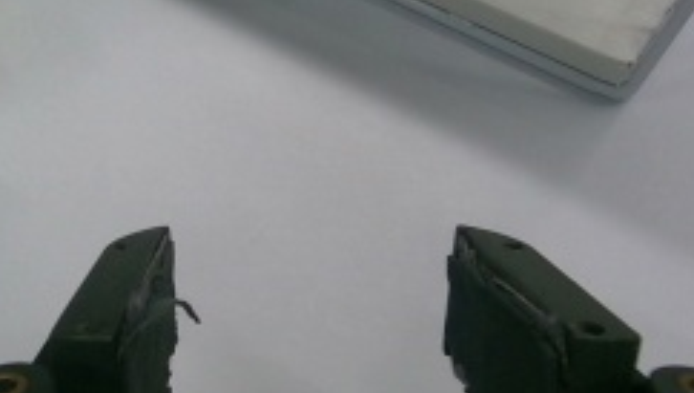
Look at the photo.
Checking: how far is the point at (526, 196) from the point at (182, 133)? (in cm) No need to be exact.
11 cm

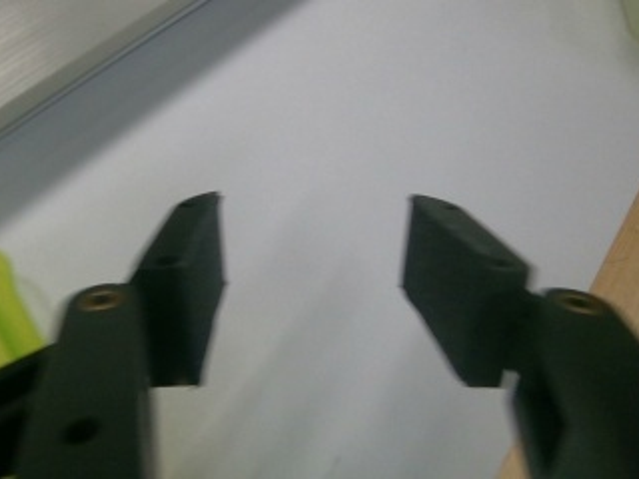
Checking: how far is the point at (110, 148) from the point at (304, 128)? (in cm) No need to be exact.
9 cm

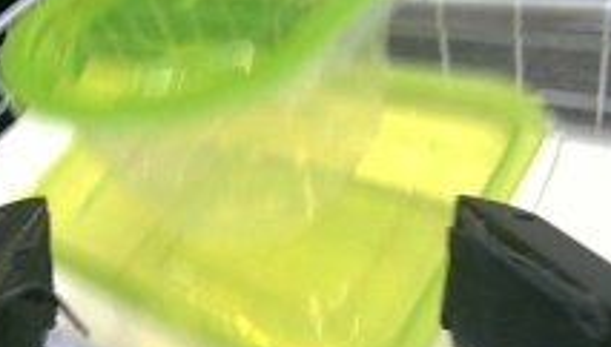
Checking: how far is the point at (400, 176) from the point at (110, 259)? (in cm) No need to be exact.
9 cm

